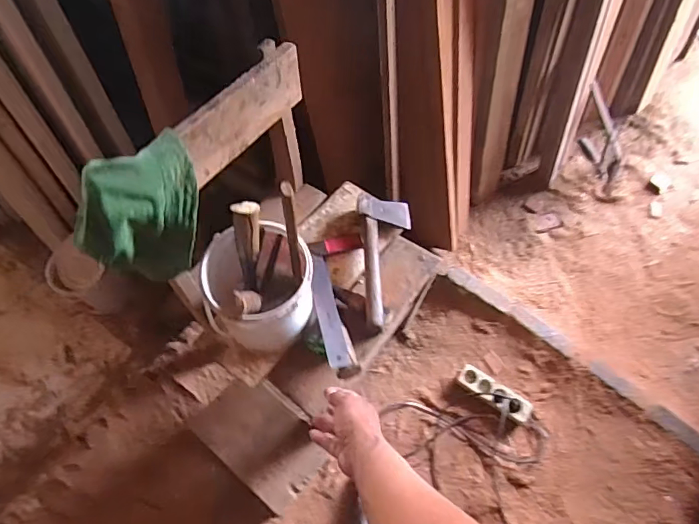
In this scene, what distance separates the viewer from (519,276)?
4.971 ft

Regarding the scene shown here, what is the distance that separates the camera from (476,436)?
130.3 cm

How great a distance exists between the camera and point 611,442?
1.266 metres

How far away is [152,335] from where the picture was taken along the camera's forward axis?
65.57 inches

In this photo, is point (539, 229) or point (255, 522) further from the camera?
point (539, 229)

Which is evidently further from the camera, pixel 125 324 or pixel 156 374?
pixel 125 324

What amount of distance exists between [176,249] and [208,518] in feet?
2.378

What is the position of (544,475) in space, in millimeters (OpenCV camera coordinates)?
(512, 560, 1248)

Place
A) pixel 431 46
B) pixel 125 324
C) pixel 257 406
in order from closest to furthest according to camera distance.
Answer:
pixel 431 46 → pixel 257 406 → pixel 125 324

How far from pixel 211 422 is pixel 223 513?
25.8 centimetres

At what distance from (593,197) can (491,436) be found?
952 mm

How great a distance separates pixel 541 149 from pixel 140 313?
147.6 centimetres

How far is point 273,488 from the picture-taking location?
111.0cm

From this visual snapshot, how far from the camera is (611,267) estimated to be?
1.534 metres

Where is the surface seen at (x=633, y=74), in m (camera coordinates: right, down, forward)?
(1.031, -0.682, 1.669)

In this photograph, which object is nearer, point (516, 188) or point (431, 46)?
point (431, 46)

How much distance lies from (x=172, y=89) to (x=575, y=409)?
1.320 meters

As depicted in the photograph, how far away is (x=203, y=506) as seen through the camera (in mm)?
1256

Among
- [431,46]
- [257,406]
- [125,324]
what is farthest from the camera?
[125,324]

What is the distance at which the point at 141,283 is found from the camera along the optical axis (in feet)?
5.358

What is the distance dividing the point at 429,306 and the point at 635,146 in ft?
3.591

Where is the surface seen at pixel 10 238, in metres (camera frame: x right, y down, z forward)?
(-1.171, -0.082, 1.742)

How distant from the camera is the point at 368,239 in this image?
3.317 feet
